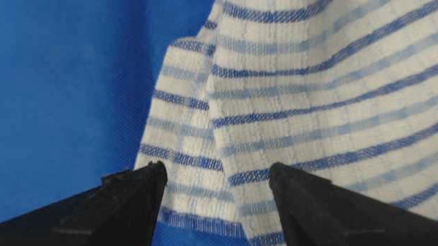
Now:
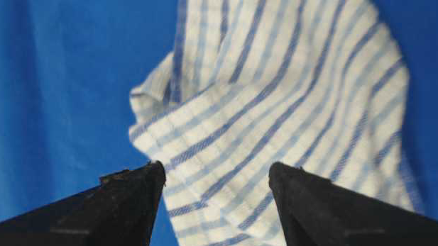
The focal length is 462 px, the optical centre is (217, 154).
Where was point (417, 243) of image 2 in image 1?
on the gripper
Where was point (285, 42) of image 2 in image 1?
out of view
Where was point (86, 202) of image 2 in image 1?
on the gripper
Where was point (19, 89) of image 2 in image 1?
[125, 145]
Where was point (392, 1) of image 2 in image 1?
out of view
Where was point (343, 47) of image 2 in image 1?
out of view
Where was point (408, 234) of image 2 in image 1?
on the gripper
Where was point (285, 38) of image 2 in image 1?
out of view
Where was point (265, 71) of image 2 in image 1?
out of view
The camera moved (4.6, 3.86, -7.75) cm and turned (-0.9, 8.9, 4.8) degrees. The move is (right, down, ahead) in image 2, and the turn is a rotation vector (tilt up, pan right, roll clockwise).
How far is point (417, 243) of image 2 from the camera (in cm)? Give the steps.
Match in image 1: it moves with the camera, so can't triangulate
Estimated depth ≈ 7.8 cm
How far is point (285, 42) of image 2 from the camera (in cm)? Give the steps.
Match in image 1: out of view, so can't triangulate
Estimated depth ≈ 29.1 cm
